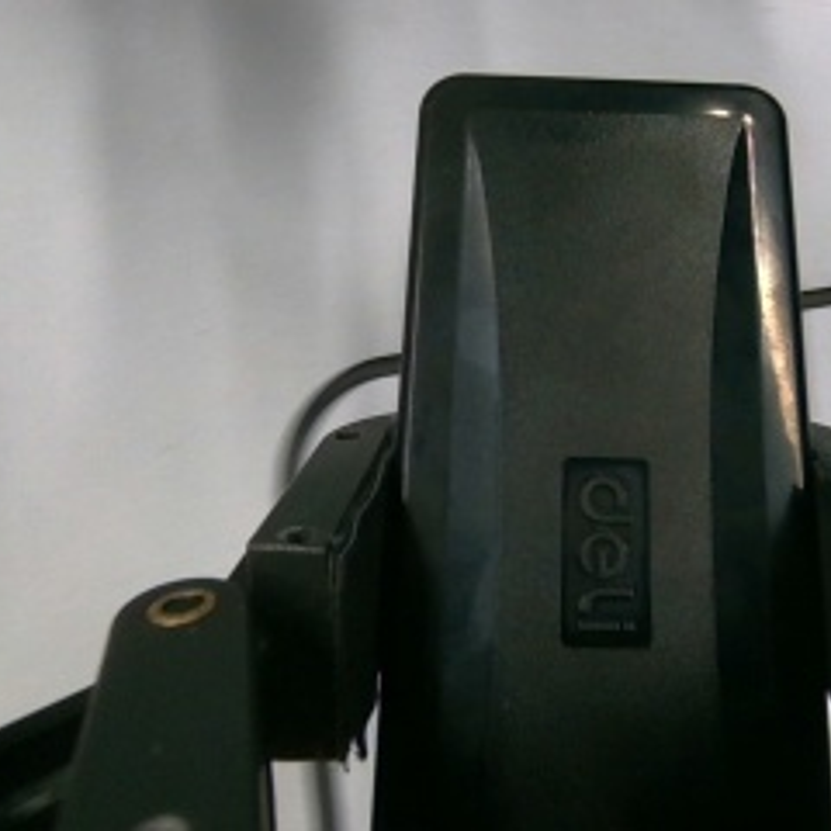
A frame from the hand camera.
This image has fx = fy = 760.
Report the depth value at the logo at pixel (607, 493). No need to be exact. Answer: Estimated at 8 cm.
